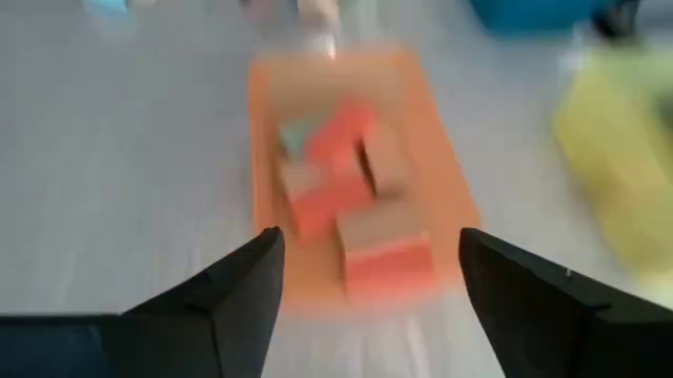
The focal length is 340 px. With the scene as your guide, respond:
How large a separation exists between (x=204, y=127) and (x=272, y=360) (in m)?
0.200

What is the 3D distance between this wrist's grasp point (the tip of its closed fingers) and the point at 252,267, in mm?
43

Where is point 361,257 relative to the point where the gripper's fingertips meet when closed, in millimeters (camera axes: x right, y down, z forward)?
(6, 26, 120)

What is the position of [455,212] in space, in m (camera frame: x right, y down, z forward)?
(0.075, 0.014, 0.215)

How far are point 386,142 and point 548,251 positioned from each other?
14.8cm

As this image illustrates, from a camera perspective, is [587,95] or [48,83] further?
[48,83]

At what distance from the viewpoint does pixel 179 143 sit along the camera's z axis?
292mm

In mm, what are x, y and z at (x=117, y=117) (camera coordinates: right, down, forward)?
(-197, -66, 303)

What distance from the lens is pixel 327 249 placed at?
0.249 meters

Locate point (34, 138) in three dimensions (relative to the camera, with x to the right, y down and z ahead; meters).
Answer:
(-0.258, -0.045, 0.289)

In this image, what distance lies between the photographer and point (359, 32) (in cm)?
37.3

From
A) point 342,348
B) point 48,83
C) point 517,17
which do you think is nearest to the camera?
point 342,348

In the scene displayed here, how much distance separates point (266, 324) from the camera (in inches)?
3.48

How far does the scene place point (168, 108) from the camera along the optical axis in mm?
310

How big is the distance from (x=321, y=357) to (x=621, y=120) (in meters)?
0.265

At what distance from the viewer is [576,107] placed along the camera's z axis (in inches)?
11.13

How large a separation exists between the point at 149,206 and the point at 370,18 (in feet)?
0.993

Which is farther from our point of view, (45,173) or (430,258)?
(45,173)

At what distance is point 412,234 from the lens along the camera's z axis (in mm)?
238

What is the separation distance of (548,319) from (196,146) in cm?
28.3

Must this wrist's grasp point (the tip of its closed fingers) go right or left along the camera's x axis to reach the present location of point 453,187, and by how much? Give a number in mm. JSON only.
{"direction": "right", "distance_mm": 63}

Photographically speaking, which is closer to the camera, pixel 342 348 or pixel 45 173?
pixel 342 348

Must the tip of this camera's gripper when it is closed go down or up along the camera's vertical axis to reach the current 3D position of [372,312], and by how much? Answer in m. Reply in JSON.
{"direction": "down", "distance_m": 0.064}

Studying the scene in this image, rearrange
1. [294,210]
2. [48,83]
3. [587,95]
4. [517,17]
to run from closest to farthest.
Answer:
[294,210]
[587,95]
[48,83]
[517,17]

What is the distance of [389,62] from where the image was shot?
269mm

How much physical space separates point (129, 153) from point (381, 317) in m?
0.241

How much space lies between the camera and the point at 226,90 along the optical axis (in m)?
0.323
